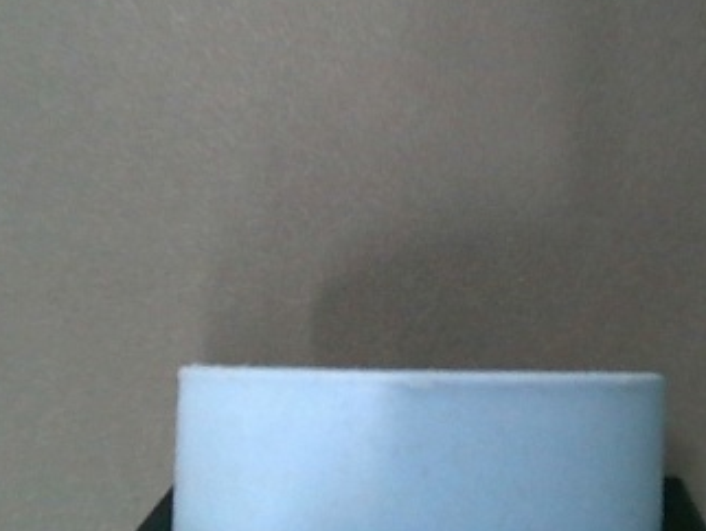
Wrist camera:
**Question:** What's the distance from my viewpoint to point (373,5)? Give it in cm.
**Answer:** 18.4 centimeters

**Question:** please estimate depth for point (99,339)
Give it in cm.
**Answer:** 18.7 centimeters

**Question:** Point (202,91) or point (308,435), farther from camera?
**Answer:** Point (202,91)

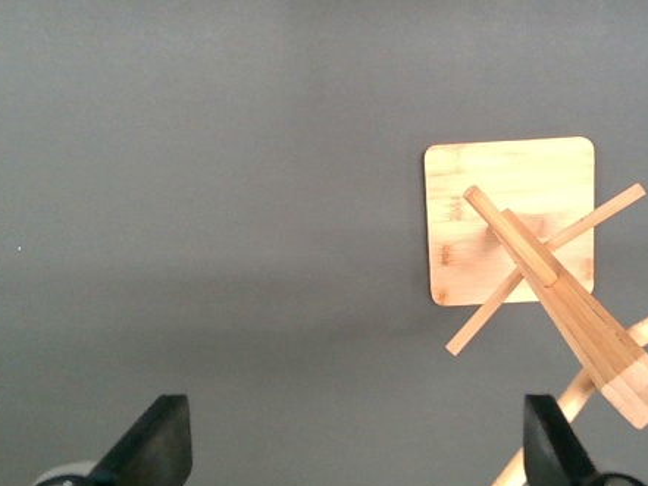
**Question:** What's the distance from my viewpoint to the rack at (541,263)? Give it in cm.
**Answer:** 31.8 centimeters

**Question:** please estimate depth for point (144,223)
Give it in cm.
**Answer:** 60.1 centimeters

